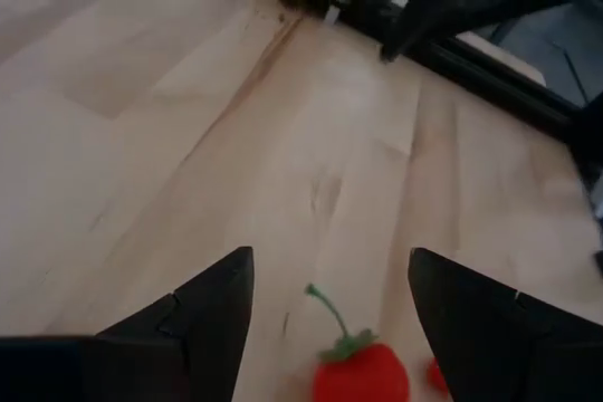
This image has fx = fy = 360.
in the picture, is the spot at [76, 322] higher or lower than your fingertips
Lower.

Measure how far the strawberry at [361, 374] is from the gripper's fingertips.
Around 6.0 cm.

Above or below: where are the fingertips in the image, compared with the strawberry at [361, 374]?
Above.

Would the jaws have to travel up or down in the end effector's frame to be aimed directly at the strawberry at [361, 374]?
Down.

